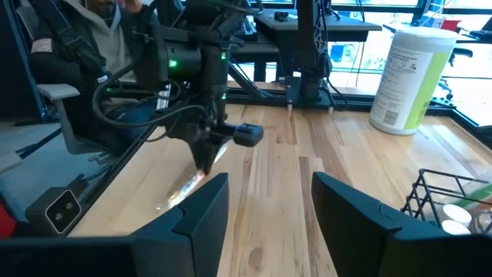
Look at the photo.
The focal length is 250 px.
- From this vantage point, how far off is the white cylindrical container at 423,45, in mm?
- about 459 mm
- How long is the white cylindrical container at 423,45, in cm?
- about 21.9 cm
